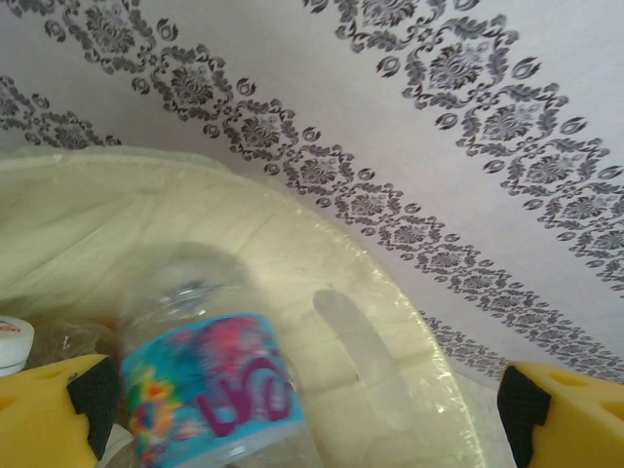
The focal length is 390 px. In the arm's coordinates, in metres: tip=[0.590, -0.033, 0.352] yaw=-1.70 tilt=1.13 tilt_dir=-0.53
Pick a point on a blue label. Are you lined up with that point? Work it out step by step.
Blue label: pixel (210, 390)
Spot straight below the gripper: (190, 402)
Offset right in the image ~ 0.006 m
Offset up in the image ~ 0.004 m
Image right, in the arm's axes = (cos(yaw), sin(yaw)) = (cos(-1.70), sin(-1.70)) = (-0.129, -0.992)
Image up, in the arm's axes = (-sin(yaw), cos(yaw)) = (0.992, -0.129)
Move = offset right * image right + offset up * image up = 0.006 * (-0.129, -0.992) + 0.004 * (0.992, -0.129) = (0.003, -0.006) m
New position = tip + move = (0.590, -0.033) + (0.003, -0.006) = (0.593, -0.039) m
Length of the move = sqrt(0.003**2 + (-0.006)**2) = 0.007 m
Lined up (within 0.02 m)? 0.007 < 0.02, so yes
